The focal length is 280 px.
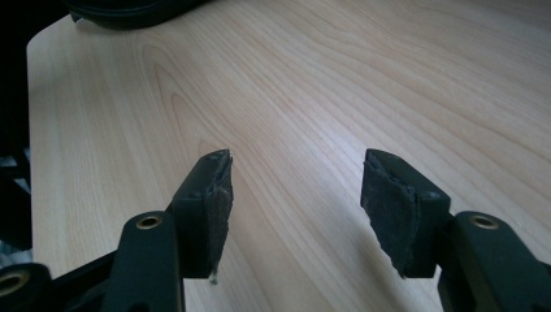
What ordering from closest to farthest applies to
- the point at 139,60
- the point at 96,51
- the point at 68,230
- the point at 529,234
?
the point at 529,234 < the point at 68,230 < the point at 139,60 < the point at 96,51

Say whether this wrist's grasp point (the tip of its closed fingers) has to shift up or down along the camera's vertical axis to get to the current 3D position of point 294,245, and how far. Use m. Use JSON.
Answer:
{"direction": "down", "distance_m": 0.036}

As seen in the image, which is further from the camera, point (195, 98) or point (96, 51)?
point (96, 51)

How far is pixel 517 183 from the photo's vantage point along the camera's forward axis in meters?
0.123

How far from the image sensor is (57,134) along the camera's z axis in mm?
235

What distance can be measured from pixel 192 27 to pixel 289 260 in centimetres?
22.9

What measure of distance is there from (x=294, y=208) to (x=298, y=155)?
0.032 metres

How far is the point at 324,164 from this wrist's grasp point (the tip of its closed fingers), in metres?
0.045

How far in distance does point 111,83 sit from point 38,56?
0.152 metres

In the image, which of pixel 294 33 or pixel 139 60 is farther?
pixel 139 60

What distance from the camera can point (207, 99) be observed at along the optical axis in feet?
0.676

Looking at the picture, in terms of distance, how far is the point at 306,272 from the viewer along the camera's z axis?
128 mm

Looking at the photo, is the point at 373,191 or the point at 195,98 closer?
the point at 373,191

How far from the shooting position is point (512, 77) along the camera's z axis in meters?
0.150

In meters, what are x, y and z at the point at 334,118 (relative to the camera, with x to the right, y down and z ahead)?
(0.035, -0.022, 0.167)

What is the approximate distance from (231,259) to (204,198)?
0.081 metres

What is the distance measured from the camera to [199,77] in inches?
8.75

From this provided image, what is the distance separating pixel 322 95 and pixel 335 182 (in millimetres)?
61

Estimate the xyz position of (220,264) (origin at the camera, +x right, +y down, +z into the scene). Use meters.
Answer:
(-0.027, 0.054, 0.141)

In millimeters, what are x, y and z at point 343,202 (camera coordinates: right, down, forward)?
(34, 23, 140)

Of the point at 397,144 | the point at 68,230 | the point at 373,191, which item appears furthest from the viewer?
the point at 68,230

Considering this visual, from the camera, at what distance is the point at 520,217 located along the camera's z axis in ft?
0.381

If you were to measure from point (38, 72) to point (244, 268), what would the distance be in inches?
12.92

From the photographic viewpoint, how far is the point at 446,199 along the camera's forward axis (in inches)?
2.59

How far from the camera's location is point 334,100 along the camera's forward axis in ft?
0.571

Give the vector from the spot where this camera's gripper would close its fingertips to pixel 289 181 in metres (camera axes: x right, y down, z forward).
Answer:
(-0.001, 0.007, 0.042)

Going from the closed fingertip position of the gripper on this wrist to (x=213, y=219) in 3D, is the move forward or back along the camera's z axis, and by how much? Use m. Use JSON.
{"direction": "back", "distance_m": 0.037}
